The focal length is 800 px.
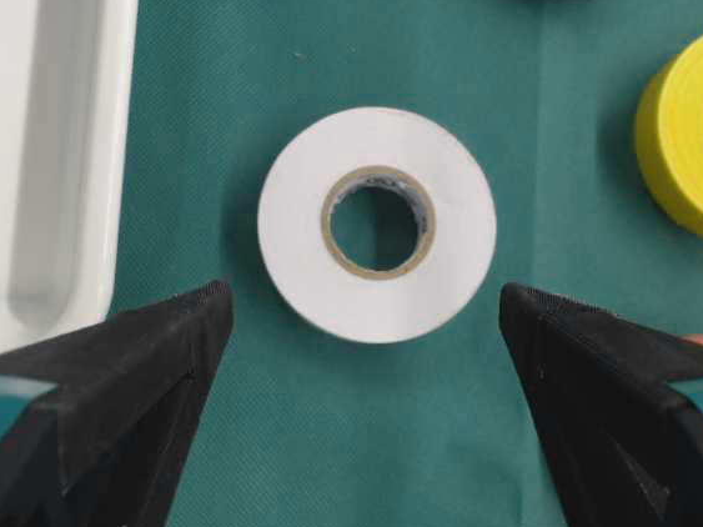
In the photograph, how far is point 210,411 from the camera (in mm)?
257

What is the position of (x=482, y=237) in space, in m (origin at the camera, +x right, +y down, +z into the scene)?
(0.042, -0.008, 0.256)

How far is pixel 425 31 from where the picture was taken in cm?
28.2

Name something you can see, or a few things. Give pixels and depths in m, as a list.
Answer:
- yellow roll (682, 149): 0.267 m
- white roll (463, 241): 0.255 m

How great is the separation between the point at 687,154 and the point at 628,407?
0.615 ft

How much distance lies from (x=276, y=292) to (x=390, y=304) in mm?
40

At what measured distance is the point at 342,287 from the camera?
0.818ft

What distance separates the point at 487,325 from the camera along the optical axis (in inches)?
10.68

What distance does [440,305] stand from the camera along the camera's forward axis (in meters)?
0.252

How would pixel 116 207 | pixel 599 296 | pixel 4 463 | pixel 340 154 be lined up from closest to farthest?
pixel 4 463 < pixel 116 207 < pixel 340 154 < pixel 599 296

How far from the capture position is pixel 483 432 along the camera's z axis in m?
0.266

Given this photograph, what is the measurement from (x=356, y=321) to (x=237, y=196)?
60 millimetres

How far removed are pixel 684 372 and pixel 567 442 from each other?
33 mm

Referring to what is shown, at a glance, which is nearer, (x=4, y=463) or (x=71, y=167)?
(x=4, y=463)

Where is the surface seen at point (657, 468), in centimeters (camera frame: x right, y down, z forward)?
(3.7, 2.5, 9.7)

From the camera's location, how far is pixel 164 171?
0.265 metres

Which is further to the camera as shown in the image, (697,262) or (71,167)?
(697,262)

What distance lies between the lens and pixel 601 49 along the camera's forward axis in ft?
0.948
